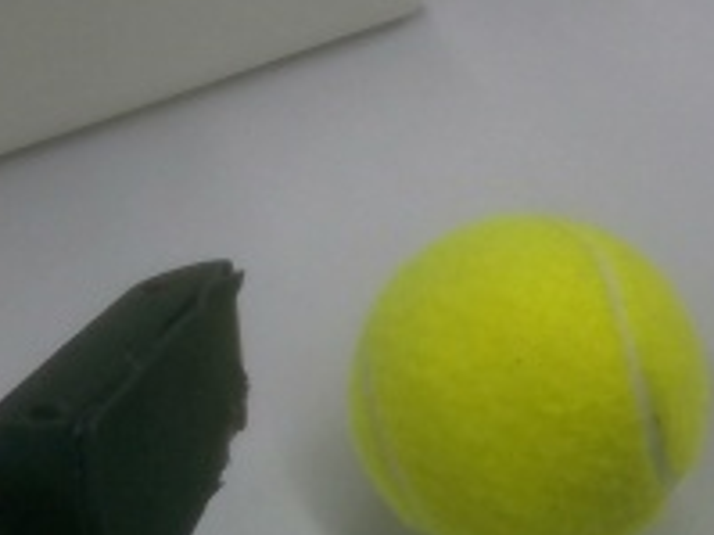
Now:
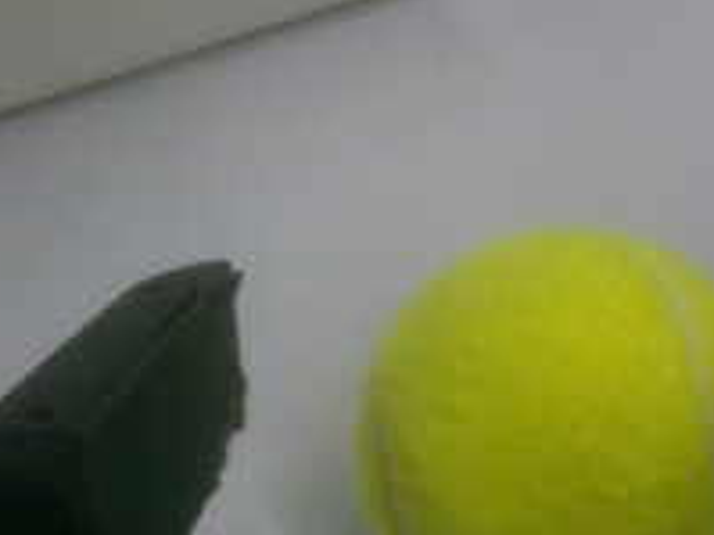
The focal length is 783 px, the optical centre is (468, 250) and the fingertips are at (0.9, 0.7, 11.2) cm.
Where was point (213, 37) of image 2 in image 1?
[222, 72]
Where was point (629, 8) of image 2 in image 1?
[597, 37]
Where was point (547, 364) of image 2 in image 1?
[498, 315]
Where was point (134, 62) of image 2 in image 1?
[153, 96]
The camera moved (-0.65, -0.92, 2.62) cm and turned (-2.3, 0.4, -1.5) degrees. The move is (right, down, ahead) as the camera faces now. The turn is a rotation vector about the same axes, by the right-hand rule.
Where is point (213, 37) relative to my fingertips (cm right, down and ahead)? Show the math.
Same point in image 1: (222, 72)
Lens distortion: small
Without the rotation = (222, 72) rotated by (2.3, -0.4, 1.5) degrees = (219, 32)
Shift in x = 219 - 213 = 6 px, too small to triangulate
Estimated depth ≈ 22.9 cm
Right of the camera = (x - centre x) × depth / focal length = (213 - 468) × 22.9 / 783 = -7.5 cm
Down from the camera = (y - centre y) × depth / focal length = (37 - 250) × 22.9 / 783 = -6.2 cm
Offset = (right, down, depth) - fingertips = (-7.5, -6.2, 22.9) - (0.9, 0.7, 11.2) = (-8.4, -6.9, 11.7) cm
Is that point where the fingertips would close? no
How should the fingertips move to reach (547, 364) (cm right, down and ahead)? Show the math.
Same point in image 1: (498, 315)
Lens distortion: small
Without the rotation = (498, 315) rotated by (2.3, -0.4, 1.5) degrees = (491, 284)
Shift in y = 284 - 364 = -80 px
Pixels from centre = 284 - 250 = 34 px
Depth = (focal length × move down - pixels from centre × move ahead) / shift = (783 × (-0.92) - 34 × 2.62) / (-80) = (-720.36 - 89.08) / (-80) = -809.44 / (-80) = 10.1 cm
Right of the camera = (x - centre x) × depth / focal length = (547 - 468) × 10.1 / 783 = 1.0 cm
Down from the camera = (y - centre y) × depth / focal length = (364 - 250) × 10.1 / 783 = 1.5 cm
Offset = (right, down, depth) - fingertips = (1.0, 1.5, 10.1) - (0.9, 0.7, 11.2) = (0.1, 0.8, -1.1) cm
Is that point where the fingertips would close? yes
